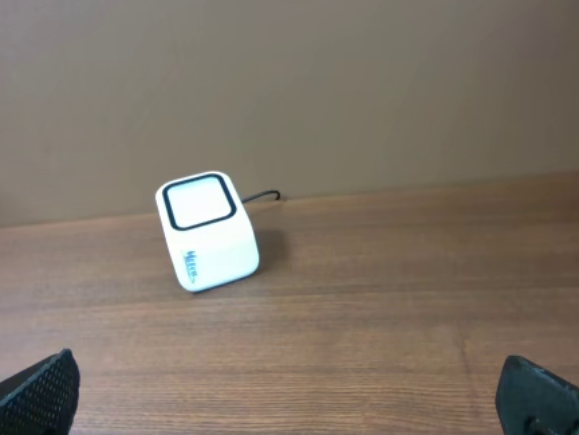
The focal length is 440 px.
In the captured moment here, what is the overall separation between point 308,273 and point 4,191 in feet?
1.757

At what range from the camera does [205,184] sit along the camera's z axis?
0.509 m

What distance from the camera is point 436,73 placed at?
0.534m

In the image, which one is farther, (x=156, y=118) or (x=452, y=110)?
(x=156, y=118)

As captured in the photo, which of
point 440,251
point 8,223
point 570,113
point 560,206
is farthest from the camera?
point 8,223

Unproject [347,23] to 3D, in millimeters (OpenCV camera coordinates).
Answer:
(70, -232, 519)

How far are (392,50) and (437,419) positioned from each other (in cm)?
41.6

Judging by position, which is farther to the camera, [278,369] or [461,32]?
[461,32]

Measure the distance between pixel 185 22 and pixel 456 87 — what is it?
34.7 cm

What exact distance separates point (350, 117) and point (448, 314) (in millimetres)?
299

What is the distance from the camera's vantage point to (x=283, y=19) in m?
0.525

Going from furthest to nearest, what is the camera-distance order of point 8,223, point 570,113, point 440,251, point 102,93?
1. point 8,223
2. point 102,93
3. point 570,113
4. point 440,251

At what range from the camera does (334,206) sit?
593mm

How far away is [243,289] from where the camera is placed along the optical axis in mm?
453

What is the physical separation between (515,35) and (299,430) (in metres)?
0.487

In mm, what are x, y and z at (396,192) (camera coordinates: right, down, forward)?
(147, -34, 602)

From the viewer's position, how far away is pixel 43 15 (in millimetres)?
553

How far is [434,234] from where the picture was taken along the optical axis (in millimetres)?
489

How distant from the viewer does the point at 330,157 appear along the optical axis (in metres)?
0.601

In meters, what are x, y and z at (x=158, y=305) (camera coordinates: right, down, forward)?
(-0.135, 0.091, 0.450)

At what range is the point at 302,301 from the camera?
41.9 cm

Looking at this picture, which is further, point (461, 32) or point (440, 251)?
point (461, 32)

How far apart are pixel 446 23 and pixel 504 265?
28.8cm
